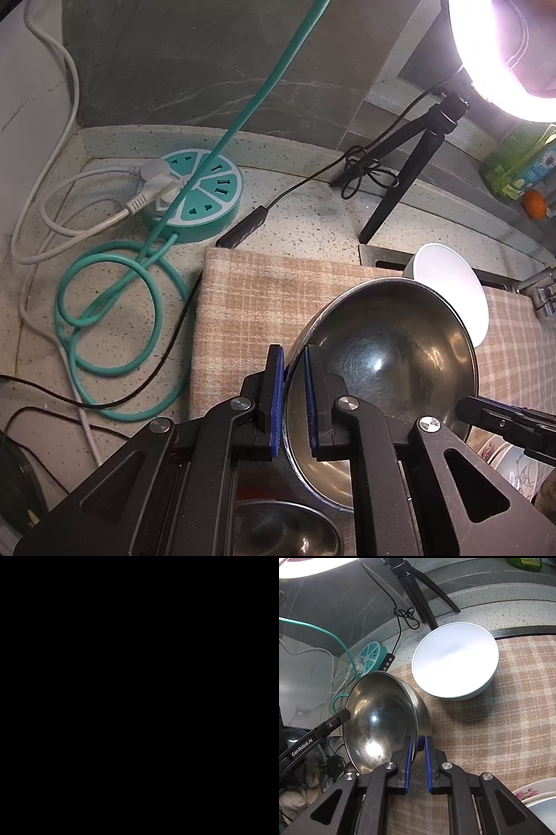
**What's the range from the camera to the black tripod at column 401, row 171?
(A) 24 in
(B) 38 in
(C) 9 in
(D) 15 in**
(C) 9 in

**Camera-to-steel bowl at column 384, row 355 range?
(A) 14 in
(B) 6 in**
(B) 6 in

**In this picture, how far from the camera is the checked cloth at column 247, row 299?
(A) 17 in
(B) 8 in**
(B) 8 in

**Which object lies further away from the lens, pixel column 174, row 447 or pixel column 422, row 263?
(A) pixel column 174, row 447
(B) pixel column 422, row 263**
(B) pixel column 422, row 263

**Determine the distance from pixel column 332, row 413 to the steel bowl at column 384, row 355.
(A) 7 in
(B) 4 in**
(B) 4 in

